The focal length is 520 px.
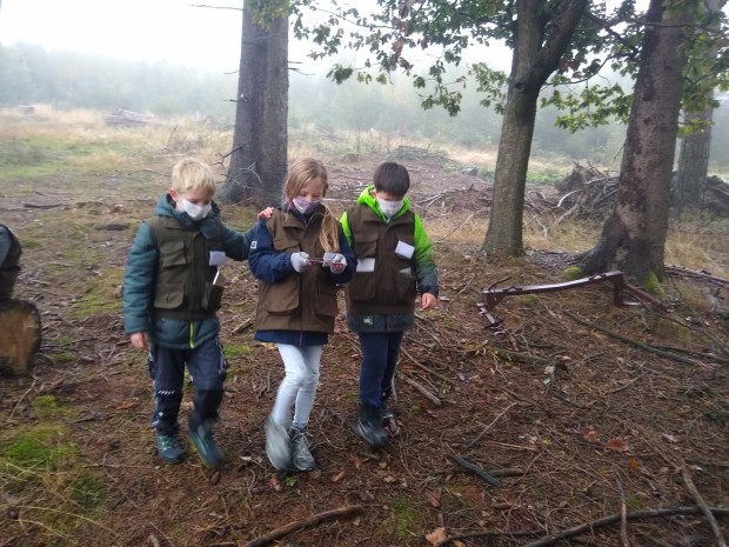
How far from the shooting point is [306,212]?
2.81 meters

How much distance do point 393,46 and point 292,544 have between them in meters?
5.42

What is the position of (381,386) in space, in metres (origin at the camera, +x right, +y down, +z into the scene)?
(0.11, 0.74, 3.43)

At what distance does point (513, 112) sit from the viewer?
20.9ft

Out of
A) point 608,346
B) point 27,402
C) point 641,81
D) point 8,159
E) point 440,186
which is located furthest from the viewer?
point 440,186

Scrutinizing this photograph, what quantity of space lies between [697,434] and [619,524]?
138cm

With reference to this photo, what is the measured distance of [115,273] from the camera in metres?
5.95

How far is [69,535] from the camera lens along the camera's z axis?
2395mm

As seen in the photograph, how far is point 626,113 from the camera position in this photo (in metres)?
7.23

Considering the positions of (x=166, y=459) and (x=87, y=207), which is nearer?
(x=166, y=459)

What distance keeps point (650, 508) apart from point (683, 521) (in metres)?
0.16

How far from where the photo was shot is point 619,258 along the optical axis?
20.3ft

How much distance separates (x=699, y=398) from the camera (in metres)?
4.08

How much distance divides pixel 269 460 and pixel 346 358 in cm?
149

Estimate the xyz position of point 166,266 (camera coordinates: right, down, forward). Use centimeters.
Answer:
(-102, -4, 268)

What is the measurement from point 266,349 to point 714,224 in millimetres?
11196

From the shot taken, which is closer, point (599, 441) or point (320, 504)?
point (320, 504)

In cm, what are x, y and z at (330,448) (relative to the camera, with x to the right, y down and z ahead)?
(-20, 107, 320)

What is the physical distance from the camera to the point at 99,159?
14.9 metres

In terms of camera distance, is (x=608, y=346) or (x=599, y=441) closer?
(x=599, y=441)

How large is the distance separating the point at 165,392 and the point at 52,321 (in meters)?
2.44

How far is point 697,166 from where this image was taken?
38.7ft

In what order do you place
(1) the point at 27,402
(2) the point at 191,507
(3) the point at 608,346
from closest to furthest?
(2) the point at 191,507
(1) the point at 27,402
(3) the point at 608,346
